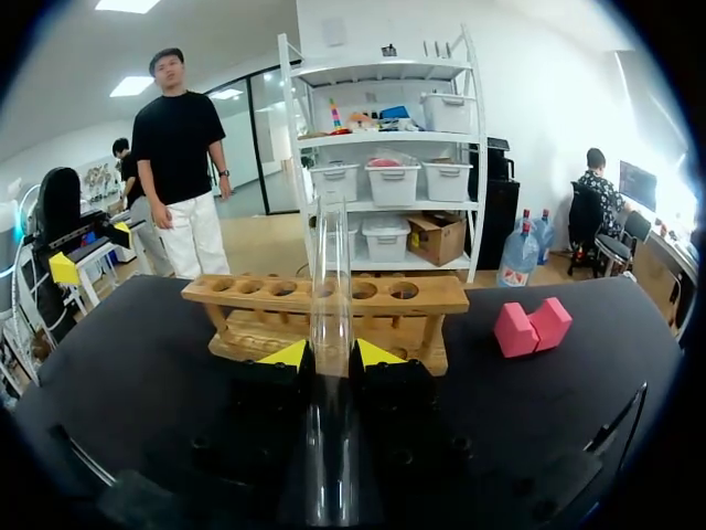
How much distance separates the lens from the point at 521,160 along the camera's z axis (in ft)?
4.498

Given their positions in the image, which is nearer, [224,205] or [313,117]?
[313,117]

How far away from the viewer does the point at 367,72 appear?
1.168 m

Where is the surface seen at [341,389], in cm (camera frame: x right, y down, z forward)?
(0.1, 6.1, 9.6)

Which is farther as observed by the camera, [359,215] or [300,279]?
[359,215]

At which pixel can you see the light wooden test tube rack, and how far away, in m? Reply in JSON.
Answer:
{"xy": [425, 296], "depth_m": 0.150}

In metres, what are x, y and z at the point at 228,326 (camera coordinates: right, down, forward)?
(-0.128, 0.081, 0.243)

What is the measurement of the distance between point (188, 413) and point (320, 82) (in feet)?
6.107

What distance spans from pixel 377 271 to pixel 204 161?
1.325m

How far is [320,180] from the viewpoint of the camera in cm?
132.9

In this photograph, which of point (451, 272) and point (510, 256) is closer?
point (510, 256)

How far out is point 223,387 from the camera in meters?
0.179

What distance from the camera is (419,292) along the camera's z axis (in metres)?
0.155

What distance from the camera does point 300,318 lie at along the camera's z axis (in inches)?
9.79

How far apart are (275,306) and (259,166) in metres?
3.527

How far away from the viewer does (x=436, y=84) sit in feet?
4.210

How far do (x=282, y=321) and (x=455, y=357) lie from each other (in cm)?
18.3

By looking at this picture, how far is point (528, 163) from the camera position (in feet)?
4.449
